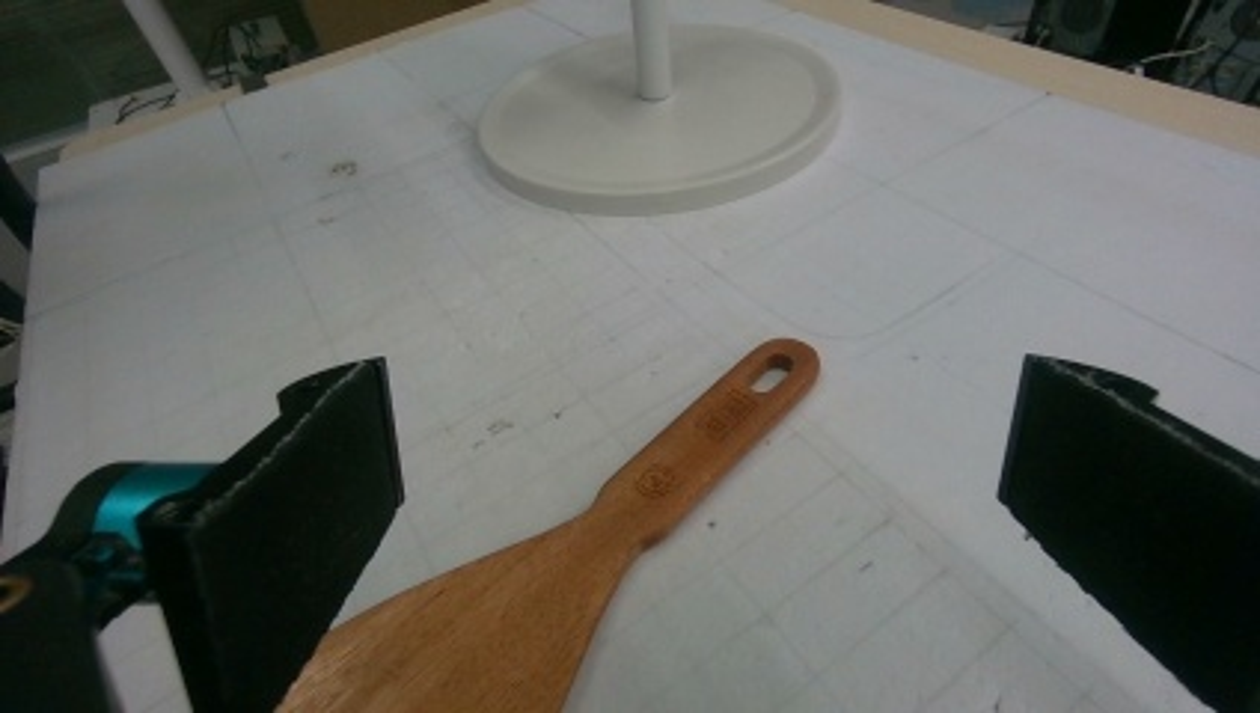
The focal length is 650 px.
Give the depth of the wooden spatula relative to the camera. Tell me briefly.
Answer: Around 17.3 centimetres.
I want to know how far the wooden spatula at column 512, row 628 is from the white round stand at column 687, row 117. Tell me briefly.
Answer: About 27.9 centimetres apart.
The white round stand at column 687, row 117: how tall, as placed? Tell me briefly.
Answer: It stands 3.4 centimetres high.
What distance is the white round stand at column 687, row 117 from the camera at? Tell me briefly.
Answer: The depth is 35.3 centimetres.
